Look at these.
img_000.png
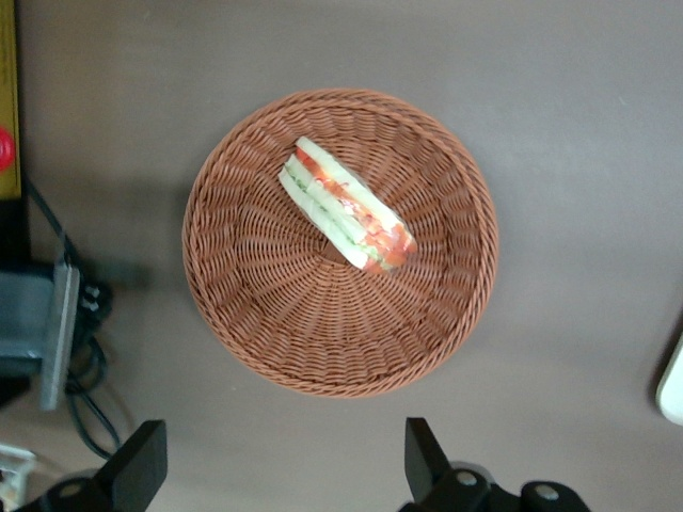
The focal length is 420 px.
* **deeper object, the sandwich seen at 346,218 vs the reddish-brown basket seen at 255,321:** The reddish-brown basket
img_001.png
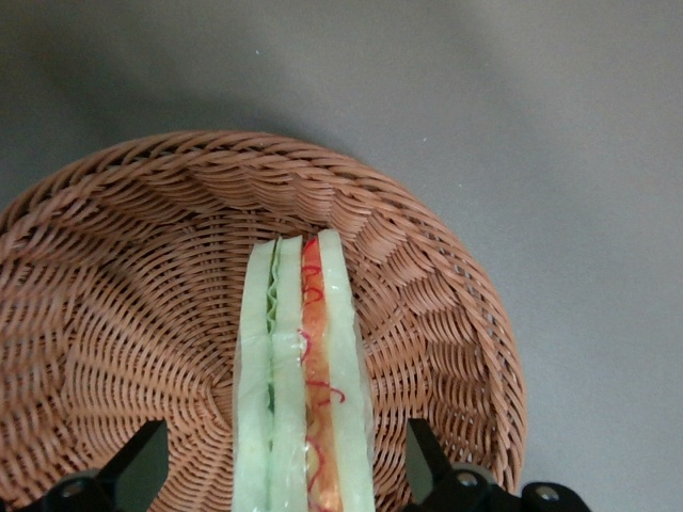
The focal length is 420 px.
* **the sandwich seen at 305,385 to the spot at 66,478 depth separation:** 5.6 cm
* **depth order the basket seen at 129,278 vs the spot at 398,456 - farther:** The basket seen at 129,278
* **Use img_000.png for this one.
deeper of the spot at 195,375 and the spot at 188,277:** The spot at 195,375
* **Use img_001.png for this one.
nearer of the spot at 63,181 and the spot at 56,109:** The spot at 63,181
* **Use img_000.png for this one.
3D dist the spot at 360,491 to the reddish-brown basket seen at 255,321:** 26.2 cm
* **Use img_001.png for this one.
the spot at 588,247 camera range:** 24.7 cm
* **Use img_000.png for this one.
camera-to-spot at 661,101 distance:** 39.2 cm
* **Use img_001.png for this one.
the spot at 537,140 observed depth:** 23.6 cm
